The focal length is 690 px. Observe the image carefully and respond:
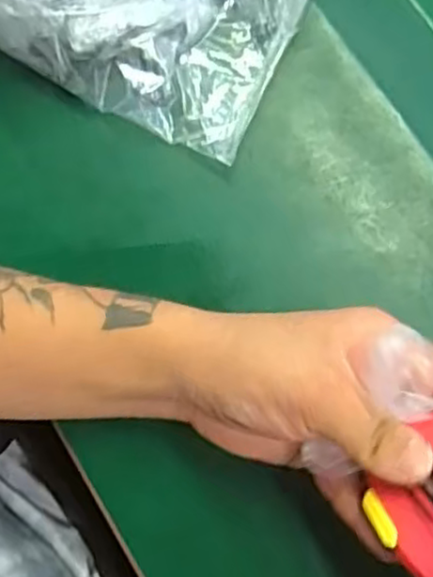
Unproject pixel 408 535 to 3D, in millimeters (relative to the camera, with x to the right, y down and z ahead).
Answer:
(77, 99, 278)

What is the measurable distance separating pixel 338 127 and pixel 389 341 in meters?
0.169

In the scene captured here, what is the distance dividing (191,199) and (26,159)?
9.5cm

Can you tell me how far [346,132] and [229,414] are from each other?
7.14 inches

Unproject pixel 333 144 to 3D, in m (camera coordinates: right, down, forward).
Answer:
(0.067, -0.082, 0.388)

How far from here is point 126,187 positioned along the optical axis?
1.286 ft

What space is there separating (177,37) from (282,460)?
9.45 inches

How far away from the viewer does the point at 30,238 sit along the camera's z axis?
1.297 feet

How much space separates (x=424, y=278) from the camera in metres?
0.369

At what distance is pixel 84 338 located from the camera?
0.317m

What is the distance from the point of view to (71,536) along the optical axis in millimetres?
428

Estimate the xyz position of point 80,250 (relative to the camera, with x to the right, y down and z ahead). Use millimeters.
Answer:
(-74, -21, 387)

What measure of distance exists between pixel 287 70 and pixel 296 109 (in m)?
0.025

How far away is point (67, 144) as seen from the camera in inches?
15.66

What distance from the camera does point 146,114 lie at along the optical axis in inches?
15.40

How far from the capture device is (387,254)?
1.225 feet

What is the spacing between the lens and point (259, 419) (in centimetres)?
29.3
